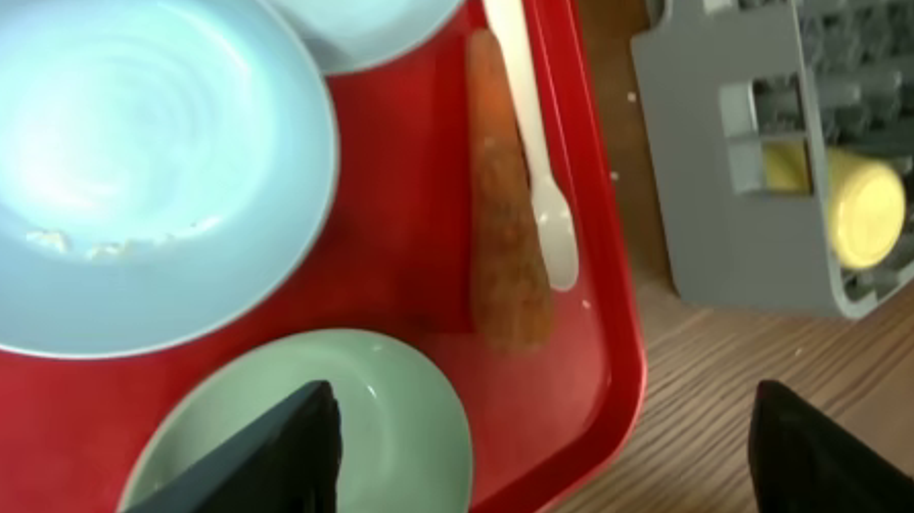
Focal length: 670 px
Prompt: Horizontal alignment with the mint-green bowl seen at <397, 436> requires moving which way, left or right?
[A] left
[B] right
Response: [A]

